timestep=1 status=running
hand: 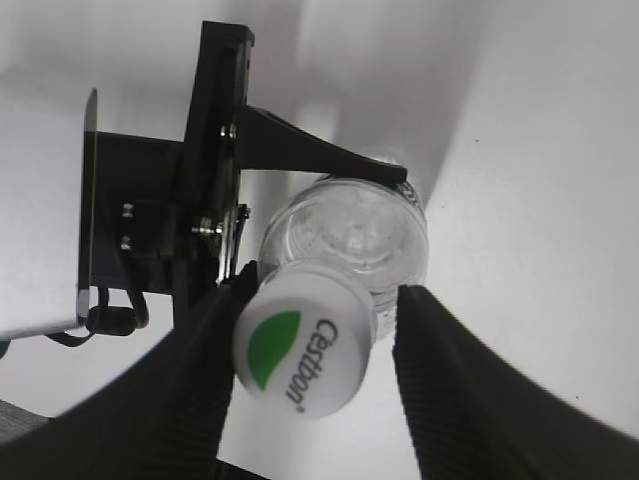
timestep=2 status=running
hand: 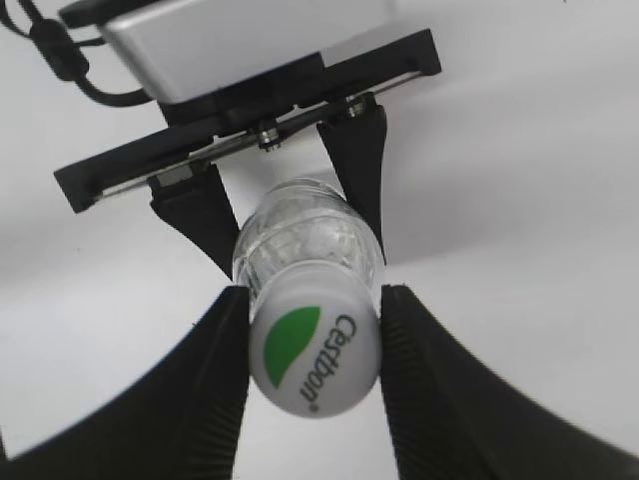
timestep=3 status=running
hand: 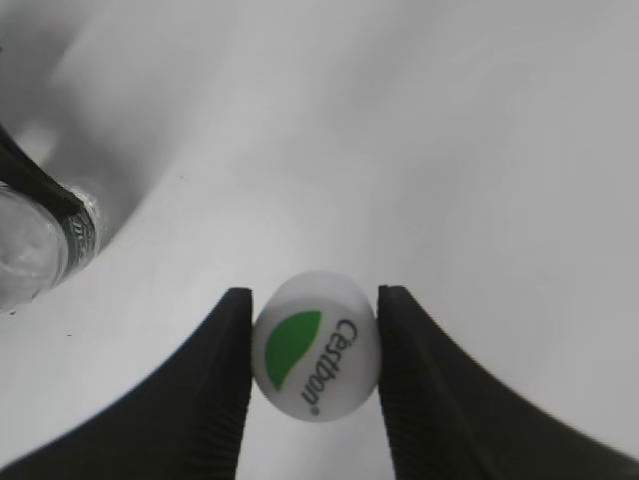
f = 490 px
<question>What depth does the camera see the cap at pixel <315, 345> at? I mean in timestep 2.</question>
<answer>Along the camera's viewing axis, the cap at pixel <315, 345> is 106 millimetres out.</answer>
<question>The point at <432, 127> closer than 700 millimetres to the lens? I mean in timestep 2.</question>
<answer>Yes.</answer>
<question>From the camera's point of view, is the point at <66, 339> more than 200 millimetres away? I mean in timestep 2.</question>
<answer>Yes.</answer>
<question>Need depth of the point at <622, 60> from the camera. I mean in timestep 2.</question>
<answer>Measured from the camera, the point at <622, 60> is 281 millimetres away.</answer>
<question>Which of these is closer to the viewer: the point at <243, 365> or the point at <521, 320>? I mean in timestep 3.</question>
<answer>When the point at <243, 365> and the point at <521, 320> are compared by distance to the camera, the closer is the point at <243, 365>.</answer>
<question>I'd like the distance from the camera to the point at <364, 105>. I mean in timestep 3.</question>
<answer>From where the picture was taken, the point at <364, 105> is about 318 millimetres away.</answer>
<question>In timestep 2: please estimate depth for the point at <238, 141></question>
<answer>The z-distance from the camera to the point at <238, 141> is 181 millimetres.</answer>
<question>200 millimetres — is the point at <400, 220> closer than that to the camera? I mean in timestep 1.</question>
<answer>Yes.</answer>
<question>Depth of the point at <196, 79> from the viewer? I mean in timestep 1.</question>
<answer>In camera coordinates, the point at <196, 79> has a depth of 173 millimetres.</answer>
